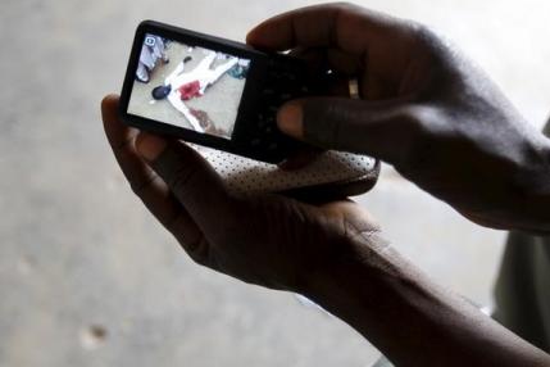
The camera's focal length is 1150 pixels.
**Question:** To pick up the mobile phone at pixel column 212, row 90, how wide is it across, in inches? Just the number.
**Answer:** 2.0

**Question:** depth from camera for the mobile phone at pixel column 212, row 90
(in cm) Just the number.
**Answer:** 56.3

